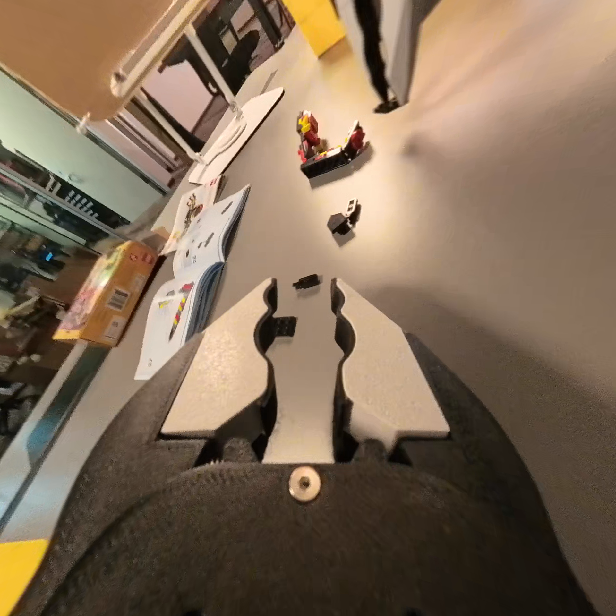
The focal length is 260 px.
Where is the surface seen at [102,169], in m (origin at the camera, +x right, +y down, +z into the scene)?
(-2.792, -1.884, 3.517)

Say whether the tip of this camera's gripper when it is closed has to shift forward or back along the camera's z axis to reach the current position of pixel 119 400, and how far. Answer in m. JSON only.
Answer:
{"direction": "forward", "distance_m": 0.141}

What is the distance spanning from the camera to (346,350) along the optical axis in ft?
0.35

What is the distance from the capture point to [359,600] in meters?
0.04

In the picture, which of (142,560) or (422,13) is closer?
(142,560)

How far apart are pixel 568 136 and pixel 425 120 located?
10.7cm

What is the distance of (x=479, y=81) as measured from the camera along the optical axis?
20.2 centimetres

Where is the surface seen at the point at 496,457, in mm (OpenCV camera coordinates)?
(43, 34, 58)

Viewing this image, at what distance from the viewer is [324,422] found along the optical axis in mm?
149

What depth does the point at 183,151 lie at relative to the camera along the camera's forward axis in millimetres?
2540

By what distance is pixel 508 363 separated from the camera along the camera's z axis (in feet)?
0.38

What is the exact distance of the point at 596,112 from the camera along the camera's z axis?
0.464ft

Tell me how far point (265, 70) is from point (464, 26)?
1.795 feet

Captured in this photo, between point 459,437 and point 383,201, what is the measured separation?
18.3cm

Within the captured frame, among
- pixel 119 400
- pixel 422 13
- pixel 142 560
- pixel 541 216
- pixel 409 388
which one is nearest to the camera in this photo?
pixel 142 560

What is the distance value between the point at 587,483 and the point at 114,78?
0.58 metres

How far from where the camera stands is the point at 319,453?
14.3 cm

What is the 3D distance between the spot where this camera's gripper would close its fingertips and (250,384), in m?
0.09

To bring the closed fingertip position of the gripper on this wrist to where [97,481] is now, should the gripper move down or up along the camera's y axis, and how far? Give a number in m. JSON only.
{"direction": "down", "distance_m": 0.051}

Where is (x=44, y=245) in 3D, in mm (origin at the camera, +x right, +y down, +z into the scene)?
(-4171, -984, 4095)

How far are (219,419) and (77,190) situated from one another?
17.749 ft

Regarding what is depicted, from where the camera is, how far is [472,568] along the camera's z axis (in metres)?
0.04

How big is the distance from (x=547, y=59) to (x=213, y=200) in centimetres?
38.7

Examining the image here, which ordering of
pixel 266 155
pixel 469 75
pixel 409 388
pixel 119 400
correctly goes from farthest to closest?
pixel 266 155, pixel 119 400, pixel 469 75, pixel 409 388

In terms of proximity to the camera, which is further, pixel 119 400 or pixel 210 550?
pixel 119 400

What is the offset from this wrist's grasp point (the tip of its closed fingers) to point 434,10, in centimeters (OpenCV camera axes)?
(14.3, -32.1, 14.0)
